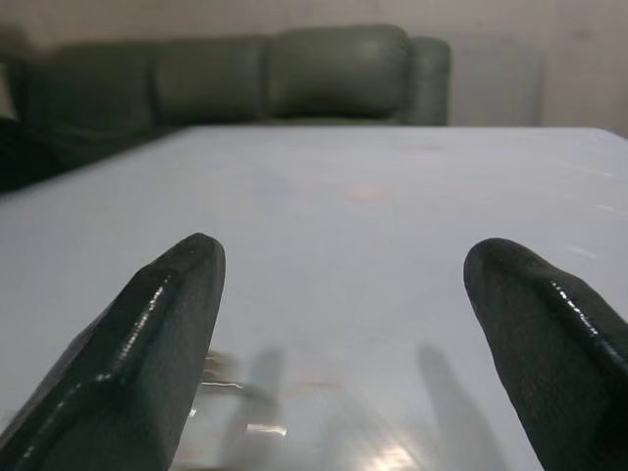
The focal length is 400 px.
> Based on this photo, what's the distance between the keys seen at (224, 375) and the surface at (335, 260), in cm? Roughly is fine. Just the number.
13
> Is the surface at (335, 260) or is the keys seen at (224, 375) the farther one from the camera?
surface at (335, 260)
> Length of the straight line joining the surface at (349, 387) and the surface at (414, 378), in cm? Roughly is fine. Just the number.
3
